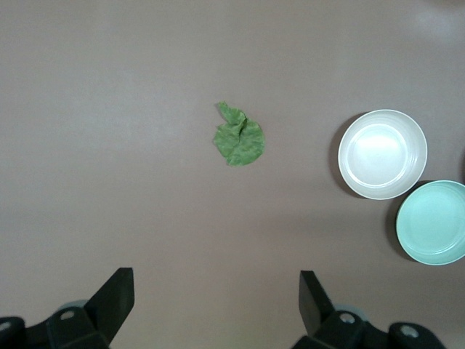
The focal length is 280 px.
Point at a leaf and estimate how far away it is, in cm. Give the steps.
Position in the image: (240, 138)
Opposite edges: (235, 165), (243, 113)
Size in pixels = √((243 − 235)² + (165 − 113)²) = 53 px
Actual size ≈ 11.6 cm
Depth = focal length × actual size / size in pixels = 280 × 11.6 / 53 = 61.3 cm
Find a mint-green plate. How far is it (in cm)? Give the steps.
Position in the image: (430, 227)
Opposite edges: (430, 182), (430, 264)
Size in pixels = 264 − 182 = 82 px
Actual size ≈ 19.3 cm
Depth = focal length × actual size / size in pixels = 280 × 19.3 / 82 = 65.9 cm
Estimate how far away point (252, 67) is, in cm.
61.2
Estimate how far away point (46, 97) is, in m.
0.611
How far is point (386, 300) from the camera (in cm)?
67.8
